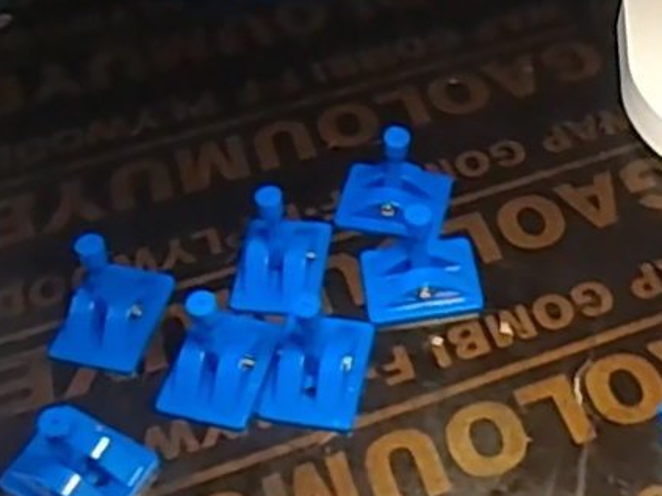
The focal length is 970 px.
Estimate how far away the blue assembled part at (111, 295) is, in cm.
36.1
